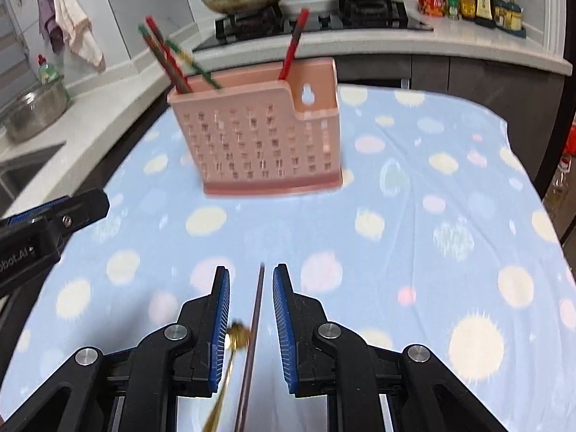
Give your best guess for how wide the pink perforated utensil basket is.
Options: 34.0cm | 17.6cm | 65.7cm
17.6cm
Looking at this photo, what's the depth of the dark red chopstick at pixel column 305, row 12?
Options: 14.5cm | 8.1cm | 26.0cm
26.0cm
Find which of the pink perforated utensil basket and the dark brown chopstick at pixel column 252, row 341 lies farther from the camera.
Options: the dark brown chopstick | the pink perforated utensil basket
the pink perforated utensil basket
